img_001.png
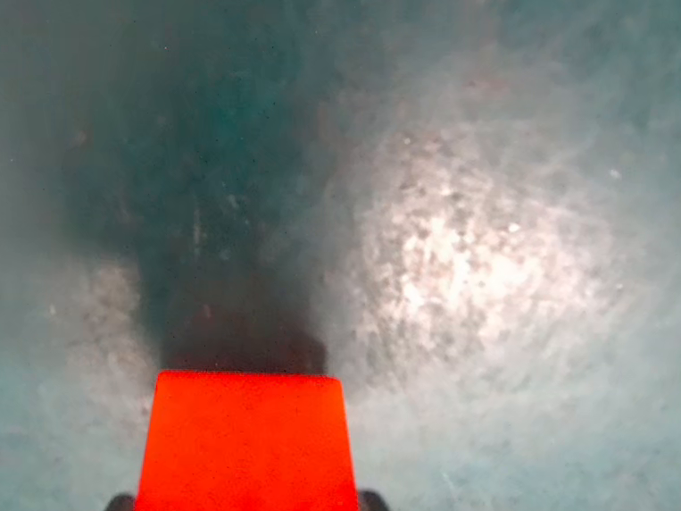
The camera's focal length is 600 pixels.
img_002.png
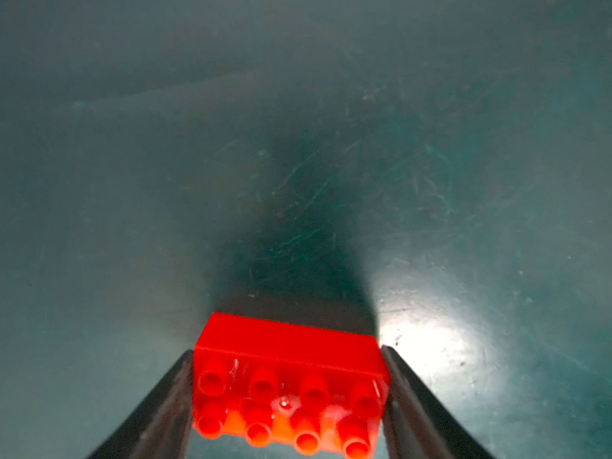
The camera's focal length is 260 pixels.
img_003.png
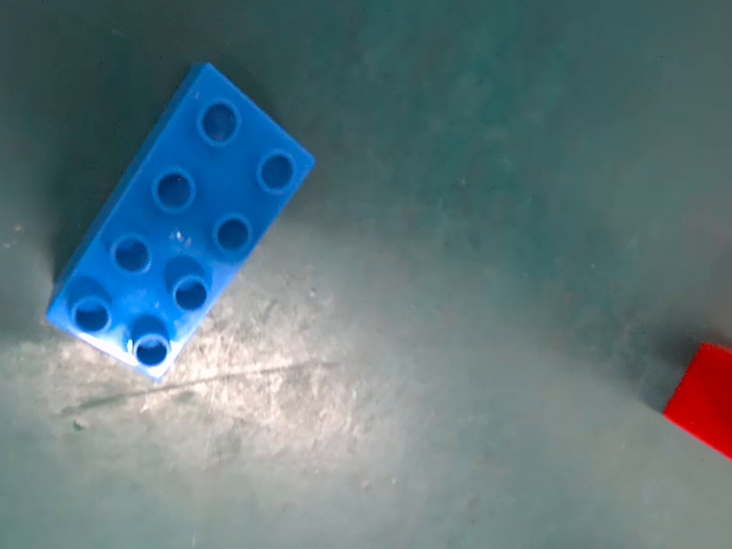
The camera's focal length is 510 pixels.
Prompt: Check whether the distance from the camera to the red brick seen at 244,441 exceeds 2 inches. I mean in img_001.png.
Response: Yes

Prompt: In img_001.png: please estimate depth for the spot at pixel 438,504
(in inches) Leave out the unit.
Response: 5.0

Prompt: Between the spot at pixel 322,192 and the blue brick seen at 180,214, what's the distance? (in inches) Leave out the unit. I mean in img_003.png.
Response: 1.7

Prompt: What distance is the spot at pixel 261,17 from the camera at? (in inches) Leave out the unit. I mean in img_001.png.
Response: 3.2

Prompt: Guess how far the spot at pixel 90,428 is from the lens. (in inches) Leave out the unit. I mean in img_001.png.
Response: 4.4

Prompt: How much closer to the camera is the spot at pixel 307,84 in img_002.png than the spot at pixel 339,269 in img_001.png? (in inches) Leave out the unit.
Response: 0.9

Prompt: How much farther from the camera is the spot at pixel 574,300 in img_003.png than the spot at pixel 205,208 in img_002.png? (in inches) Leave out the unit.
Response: 4.0

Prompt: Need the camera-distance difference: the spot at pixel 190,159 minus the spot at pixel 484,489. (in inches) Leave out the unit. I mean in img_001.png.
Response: -1.5

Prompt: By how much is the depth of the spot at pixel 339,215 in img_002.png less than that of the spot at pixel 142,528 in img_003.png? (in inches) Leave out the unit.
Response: 2.2

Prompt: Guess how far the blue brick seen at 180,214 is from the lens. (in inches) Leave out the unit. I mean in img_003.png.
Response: 4.1

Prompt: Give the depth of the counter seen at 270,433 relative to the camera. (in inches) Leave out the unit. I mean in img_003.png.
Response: 6.1

